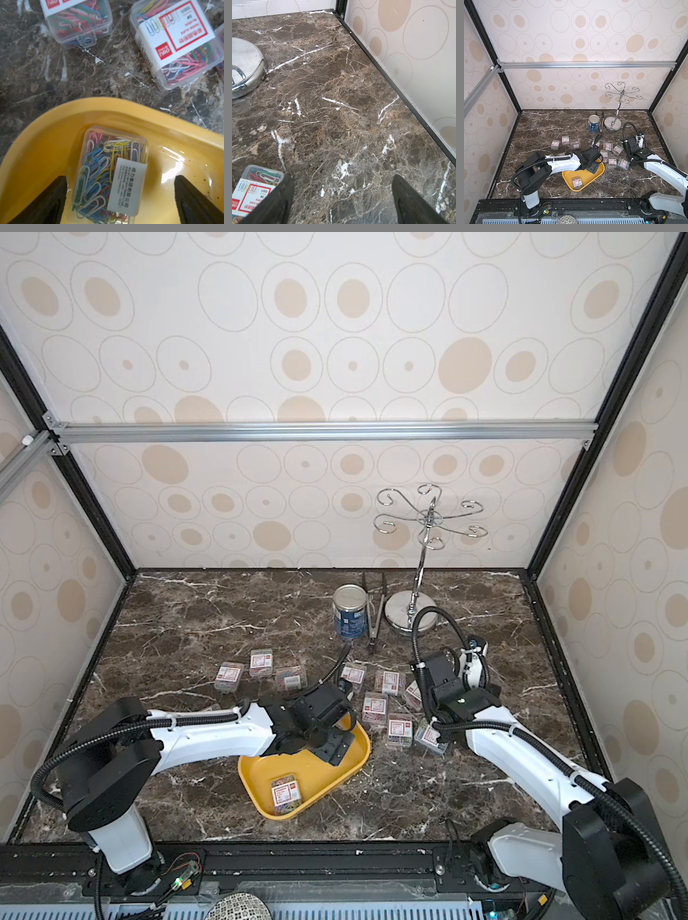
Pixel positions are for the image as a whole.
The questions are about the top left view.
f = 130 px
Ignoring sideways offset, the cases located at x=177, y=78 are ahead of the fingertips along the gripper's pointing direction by 1.5 inches.
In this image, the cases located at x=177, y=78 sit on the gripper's right.
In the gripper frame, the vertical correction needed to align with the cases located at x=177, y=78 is 2.6 inches up.
